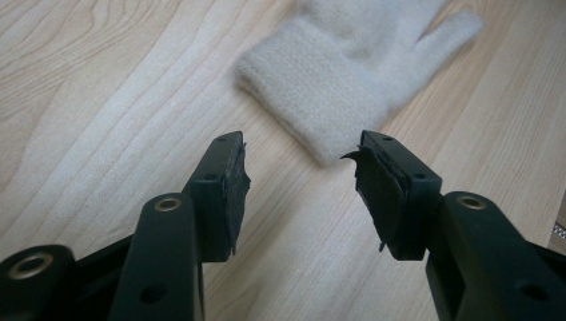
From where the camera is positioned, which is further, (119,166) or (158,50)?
(158,50)

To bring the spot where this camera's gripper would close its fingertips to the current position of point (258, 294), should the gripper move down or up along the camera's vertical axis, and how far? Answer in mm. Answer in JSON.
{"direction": "down", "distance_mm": 53}

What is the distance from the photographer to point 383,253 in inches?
5.76

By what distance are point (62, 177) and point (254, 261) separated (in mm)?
92

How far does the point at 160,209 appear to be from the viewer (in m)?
0.072

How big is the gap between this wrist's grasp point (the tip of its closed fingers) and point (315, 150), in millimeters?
37

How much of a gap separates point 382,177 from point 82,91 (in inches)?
5.59

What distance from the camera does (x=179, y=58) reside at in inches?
6.08

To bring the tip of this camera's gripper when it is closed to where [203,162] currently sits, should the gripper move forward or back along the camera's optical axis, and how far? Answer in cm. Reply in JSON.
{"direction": "back", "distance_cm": 2.6}

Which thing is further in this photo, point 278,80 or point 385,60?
point 385,60

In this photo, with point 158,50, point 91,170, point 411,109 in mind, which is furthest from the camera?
point 411,109

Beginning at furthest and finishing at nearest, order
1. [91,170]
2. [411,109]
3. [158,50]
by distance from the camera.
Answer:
1. [411,109]
2. [158,50]
3. [91,170]

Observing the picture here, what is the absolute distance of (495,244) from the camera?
5.8cm

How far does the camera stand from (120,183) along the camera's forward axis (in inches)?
5.10

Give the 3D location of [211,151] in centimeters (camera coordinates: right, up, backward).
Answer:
(-2.3, 0.3, -9.3)

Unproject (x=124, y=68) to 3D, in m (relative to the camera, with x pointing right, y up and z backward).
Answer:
(-0.080, 0.046, -0.146)

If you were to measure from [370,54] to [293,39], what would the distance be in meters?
0.049

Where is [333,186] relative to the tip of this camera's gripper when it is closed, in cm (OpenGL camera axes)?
(1.6, -0.7, -3.9)

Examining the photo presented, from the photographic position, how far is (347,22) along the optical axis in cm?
15.7

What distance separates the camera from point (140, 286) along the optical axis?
51mm

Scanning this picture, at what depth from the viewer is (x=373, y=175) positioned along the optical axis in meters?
0.092

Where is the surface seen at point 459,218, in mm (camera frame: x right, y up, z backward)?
(41, -13, -66)

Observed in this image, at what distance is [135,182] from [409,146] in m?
0.147

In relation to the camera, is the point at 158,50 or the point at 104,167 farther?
the point at 158,50

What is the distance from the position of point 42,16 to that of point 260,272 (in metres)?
0.168

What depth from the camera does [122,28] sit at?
0.153 meters

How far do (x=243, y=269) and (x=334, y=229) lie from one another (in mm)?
48
